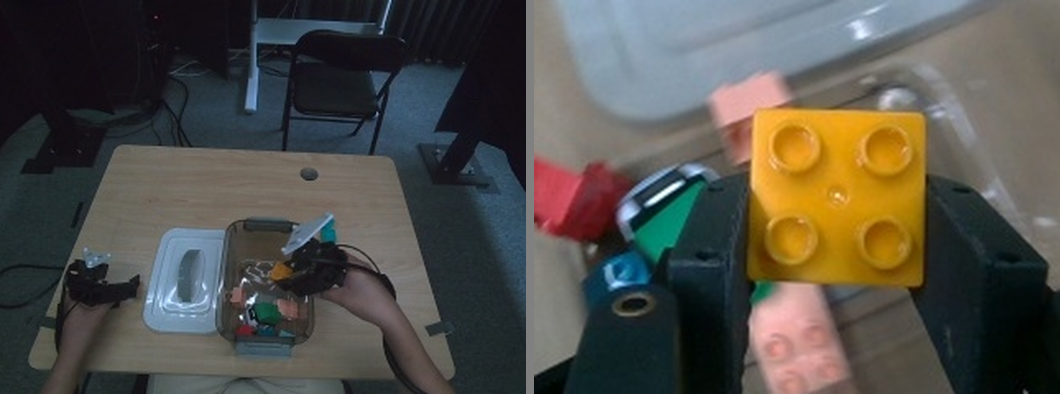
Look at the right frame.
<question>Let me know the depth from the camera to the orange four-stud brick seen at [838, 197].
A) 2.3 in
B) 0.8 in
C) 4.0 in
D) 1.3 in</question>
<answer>C</answer>
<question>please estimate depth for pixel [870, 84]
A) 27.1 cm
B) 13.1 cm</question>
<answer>A</answer>
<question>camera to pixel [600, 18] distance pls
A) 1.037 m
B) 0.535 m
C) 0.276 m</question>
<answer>C</answer>
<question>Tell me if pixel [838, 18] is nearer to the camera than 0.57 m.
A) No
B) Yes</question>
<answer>B</answer>
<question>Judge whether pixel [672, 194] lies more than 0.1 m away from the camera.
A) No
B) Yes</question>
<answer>B</answer>
